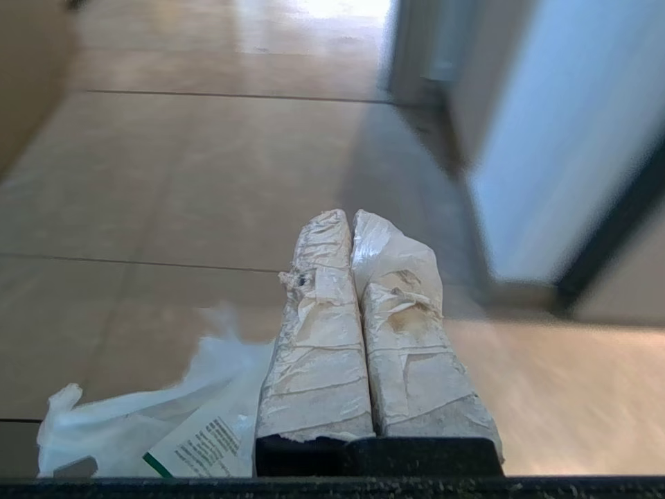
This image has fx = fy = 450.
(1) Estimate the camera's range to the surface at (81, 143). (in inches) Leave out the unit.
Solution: 46.1
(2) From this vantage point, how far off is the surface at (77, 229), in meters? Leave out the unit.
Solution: 0.978
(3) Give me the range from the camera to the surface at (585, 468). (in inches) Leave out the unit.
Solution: 28.0
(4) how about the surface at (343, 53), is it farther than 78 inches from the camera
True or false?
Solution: false
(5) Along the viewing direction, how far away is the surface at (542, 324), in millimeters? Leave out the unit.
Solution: 873
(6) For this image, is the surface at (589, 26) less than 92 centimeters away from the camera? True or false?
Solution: true
